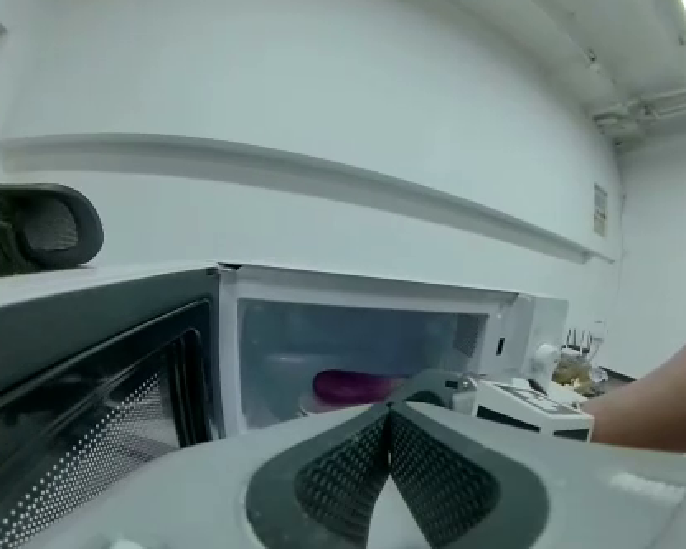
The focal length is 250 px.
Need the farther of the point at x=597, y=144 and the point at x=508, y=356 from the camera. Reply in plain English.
Between the point at x=597, y=144 and the point at x=508, y=356, the object deeper in the scene is the point at x=597, y=144.

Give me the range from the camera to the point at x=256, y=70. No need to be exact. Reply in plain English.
The camera is separated from the point at x=256, y=70 by 1.0 m.

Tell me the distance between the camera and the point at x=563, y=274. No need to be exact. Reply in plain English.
As far as I can tell, the point at x=563, y=274 is 1.8 m from the camera.

